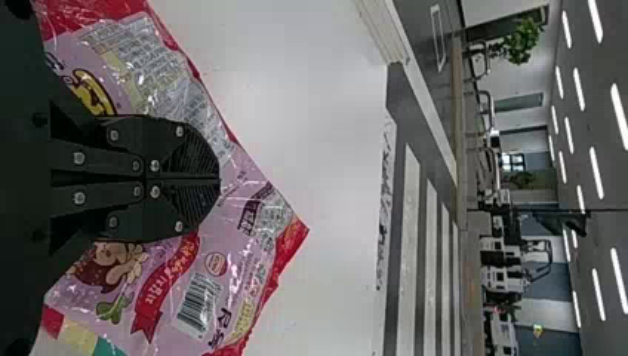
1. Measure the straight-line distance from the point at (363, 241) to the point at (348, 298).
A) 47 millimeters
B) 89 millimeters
B)
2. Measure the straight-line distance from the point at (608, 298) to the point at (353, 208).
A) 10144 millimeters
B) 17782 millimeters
A)
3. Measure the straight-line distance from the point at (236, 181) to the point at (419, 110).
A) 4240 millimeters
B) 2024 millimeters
A)
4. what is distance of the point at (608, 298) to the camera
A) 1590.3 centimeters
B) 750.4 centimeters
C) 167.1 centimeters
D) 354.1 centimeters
B)
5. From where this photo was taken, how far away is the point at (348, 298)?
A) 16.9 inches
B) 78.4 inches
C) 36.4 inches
A)
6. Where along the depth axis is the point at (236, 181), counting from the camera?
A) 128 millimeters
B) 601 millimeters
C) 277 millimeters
C)
